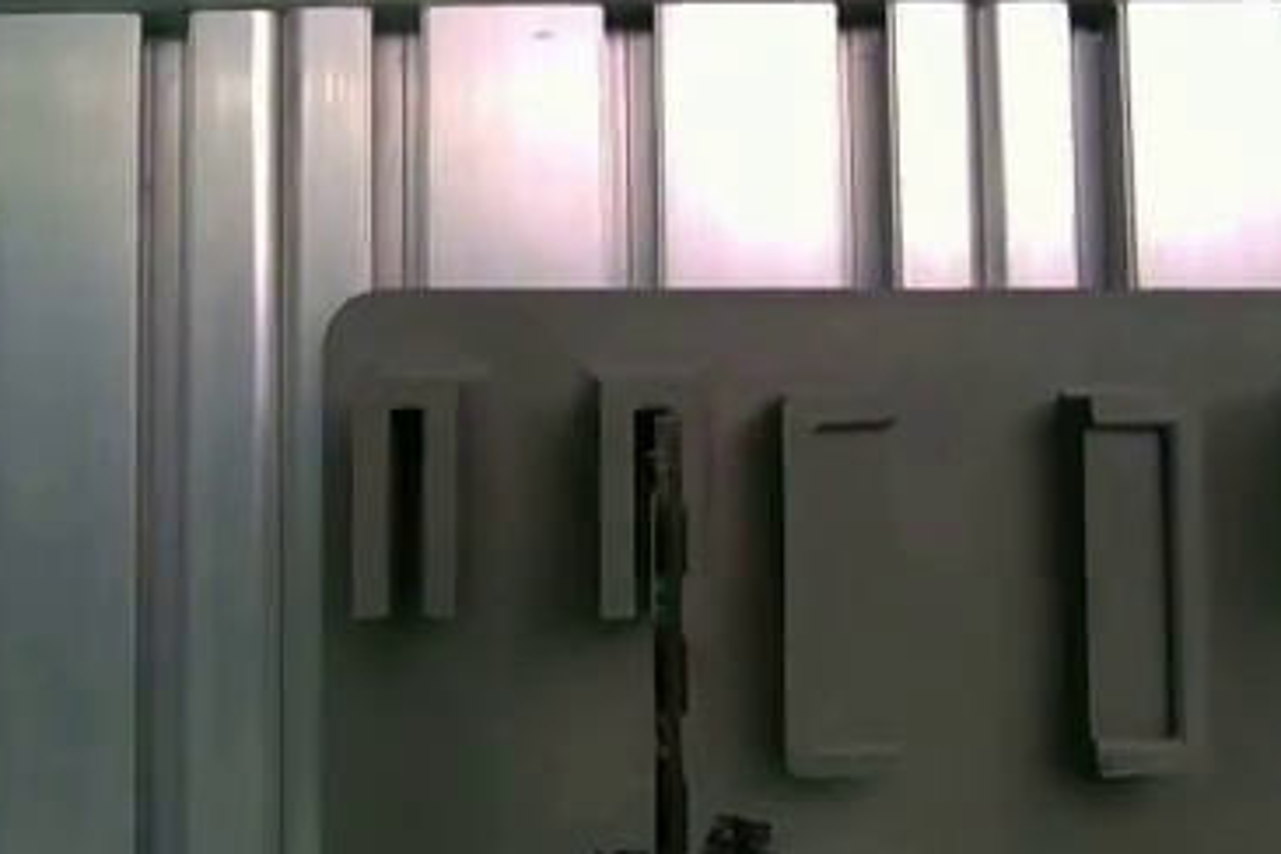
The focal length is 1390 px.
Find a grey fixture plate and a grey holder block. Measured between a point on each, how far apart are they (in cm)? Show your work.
Grey fixture plate: pixel (1079, 754), depth ≈ 22.2 cm
Grey holder block: pixel (1135, 446), depth ≈ 21.6 cm
Offset in the image plane ≈ 5.1 cm
Depth offset = 22.2 - 21.6 = 0.6 cm
Straight-line distance = sqrt(offset in the image plane^2 + depth offset^2) = sqrt(5.1^2 + 0.6^2) = 5.1 cm
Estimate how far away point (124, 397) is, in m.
0.23
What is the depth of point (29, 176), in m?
0.23
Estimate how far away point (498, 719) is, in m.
0.22
